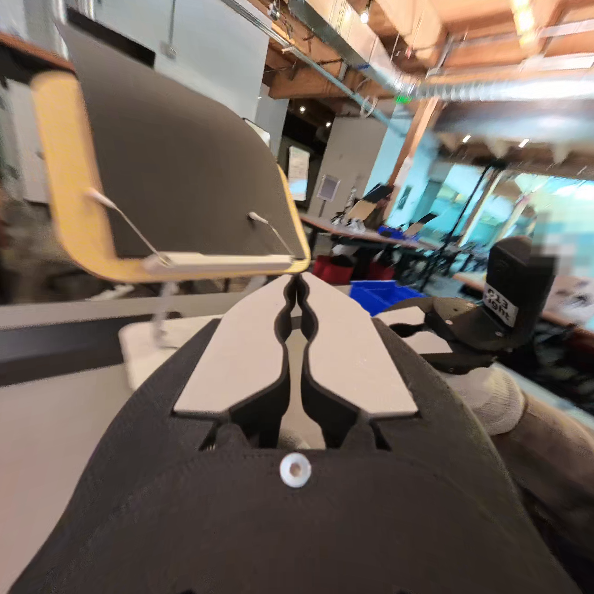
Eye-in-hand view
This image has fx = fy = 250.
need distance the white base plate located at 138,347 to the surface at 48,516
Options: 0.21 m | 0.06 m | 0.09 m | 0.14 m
0.21 m
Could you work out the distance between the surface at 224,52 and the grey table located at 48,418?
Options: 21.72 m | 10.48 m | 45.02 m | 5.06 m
5.06 m
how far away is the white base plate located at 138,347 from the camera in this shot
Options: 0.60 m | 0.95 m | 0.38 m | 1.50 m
0.38 m
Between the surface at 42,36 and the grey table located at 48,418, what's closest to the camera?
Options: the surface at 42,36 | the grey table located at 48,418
the grey table located at 48,418
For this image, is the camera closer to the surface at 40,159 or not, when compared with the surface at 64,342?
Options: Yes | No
No
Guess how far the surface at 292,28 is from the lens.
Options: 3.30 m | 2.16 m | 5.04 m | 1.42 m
3.30 m
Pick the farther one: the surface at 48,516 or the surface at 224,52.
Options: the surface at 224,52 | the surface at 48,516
the surface at 224,52
